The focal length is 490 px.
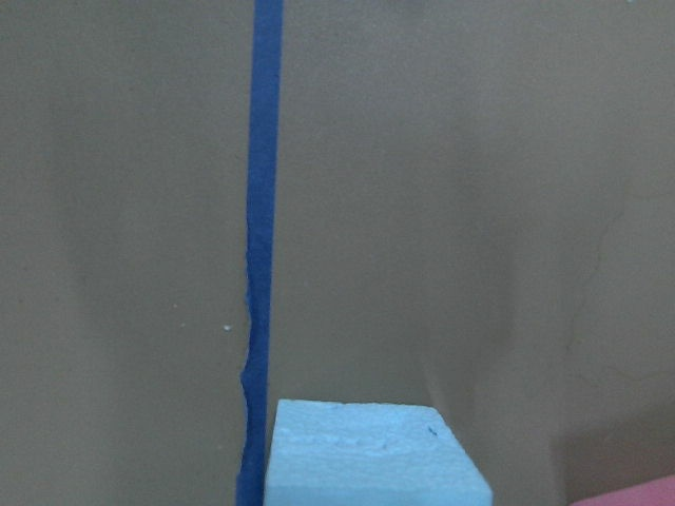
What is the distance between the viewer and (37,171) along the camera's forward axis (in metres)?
0.167

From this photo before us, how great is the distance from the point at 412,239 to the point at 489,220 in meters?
0.030

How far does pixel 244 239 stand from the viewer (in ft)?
0.571

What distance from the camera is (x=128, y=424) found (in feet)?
0.579

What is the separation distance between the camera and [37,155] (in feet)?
0.547

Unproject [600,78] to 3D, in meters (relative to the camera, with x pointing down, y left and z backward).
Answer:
(-0.064, -0.097, -0.179)

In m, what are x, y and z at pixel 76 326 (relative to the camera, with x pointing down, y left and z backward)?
(0.027, 0.093, -0.172)

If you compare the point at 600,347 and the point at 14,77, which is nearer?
the point at 14,77

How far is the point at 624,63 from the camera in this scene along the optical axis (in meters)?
0.179

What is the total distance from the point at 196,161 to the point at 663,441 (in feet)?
0.687

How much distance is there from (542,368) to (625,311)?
0.128 ft

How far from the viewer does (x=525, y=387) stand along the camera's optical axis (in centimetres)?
18.6

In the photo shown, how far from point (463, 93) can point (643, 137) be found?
7.1cm

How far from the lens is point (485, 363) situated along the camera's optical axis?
184 mm

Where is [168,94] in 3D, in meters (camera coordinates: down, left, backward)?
(-0.054, 0.059, -0.168)

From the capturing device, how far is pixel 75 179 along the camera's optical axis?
0.552 ft

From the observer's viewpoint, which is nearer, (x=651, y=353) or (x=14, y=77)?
(x=14, y=77)

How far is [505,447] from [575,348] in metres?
0.047

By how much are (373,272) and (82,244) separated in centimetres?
10.3

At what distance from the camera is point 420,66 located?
0.173 m
